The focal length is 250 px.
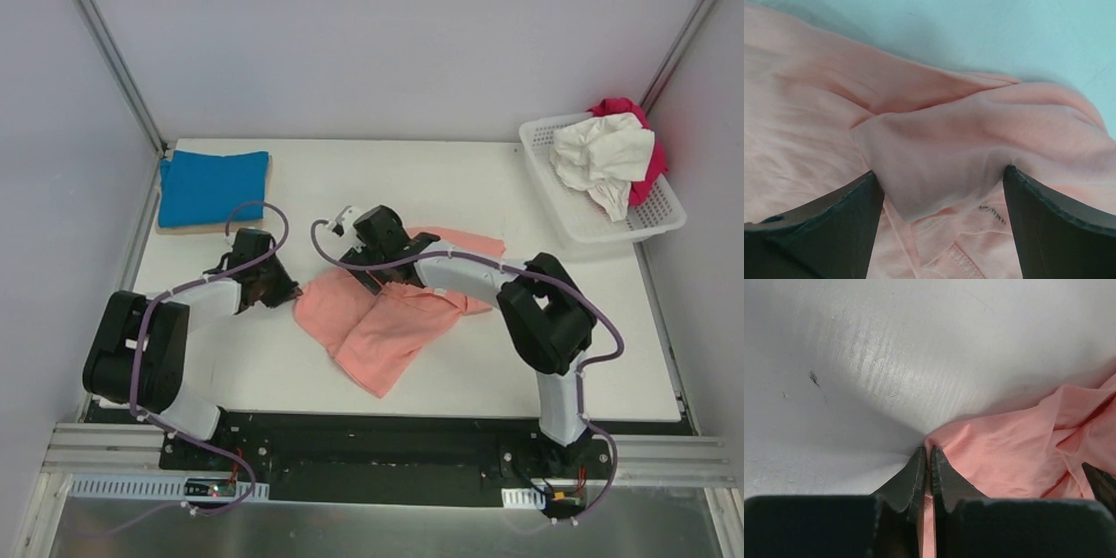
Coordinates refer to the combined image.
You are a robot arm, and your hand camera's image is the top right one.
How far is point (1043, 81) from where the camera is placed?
0.191 meters

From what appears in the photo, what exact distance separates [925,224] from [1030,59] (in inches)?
5.60

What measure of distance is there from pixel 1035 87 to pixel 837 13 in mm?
131

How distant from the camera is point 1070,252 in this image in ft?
0.223

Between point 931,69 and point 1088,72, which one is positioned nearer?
point 931,69

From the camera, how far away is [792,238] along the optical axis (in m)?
0.062

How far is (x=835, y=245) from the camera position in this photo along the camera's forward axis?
8.5cm

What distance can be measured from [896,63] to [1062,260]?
133 millimetres

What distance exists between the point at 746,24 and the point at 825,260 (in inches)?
5.32

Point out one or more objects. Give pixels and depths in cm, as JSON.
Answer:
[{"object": "pink t-shirt", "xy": [944, 157], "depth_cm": 13.8}]

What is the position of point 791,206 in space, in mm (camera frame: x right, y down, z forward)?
(-88, 43, 165)

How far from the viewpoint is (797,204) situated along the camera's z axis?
6.51 inches

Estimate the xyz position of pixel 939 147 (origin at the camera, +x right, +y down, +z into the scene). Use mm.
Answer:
(6, 5, 144)

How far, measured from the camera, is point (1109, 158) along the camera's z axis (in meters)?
0.166

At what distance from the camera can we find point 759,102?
5.89 inches

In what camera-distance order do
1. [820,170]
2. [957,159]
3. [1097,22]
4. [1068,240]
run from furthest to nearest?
[1097,22]
[820,170]
[957,159]
[1068,240]

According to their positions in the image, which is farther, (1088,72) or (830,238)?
(1088,72)

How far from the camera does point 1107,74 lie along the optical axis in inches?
8.08
